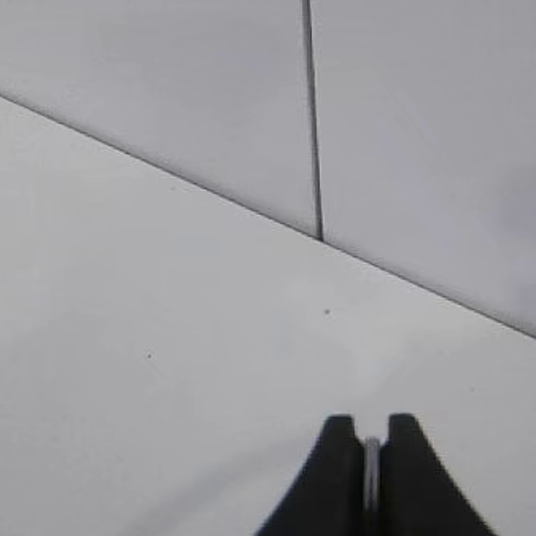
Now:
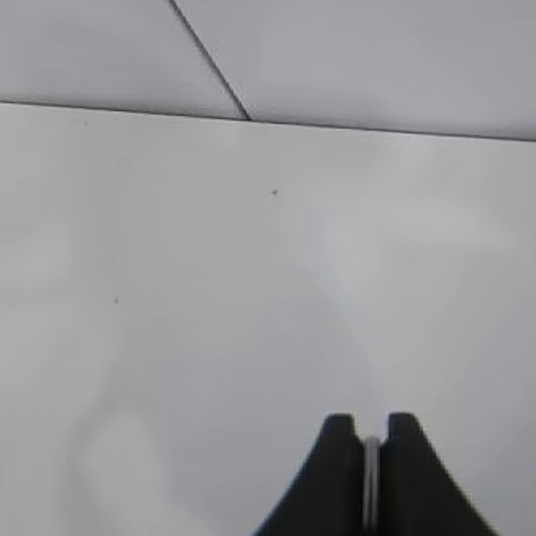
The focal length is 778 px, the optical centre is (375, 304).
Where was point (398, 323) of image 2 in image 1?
hidden
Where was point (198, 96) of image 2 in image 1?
[286, 206]
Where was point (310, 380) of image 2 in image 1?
hidden
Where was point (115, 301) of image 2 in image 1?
[148, 354]
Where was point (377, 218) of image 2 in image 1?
[412, 365]
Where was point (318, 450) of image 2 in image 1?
on the gripper
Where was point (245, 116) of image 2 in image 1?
[318, 237]
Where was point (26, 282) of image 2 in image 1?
[67, 308]
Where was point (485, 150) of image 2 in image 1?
[521, 341]
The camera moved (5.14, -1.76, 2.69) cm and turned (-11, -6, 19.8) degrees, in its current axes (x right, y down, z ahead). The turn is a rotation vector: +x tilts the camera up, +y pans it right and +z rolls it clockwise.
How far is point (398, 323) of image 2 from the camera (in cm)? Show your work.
Same point in image 1: hidden, so can't triangulate
Estimated depth ≈ 31.6 cm
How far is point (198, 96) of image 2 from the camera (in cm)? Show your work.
Same point in image 1: (286, 206)
Lens distortion: small
With the camera's turn undone = (286, 206) rotated by (11, 6, -19.8) degrees = (310, 77)
Disparity in x = 310 − 198 = 112 px
Pixels from centre = 310 − 375 = -65 px
Depth = (focal length × move right − pixels from centre × move ahead) / disparity = (778 × 5.14 − (-65) × 2.69) / 112 = (3998.92 − (-174.85)) / 112 = 4173.77 / 112 = 37.3 cm
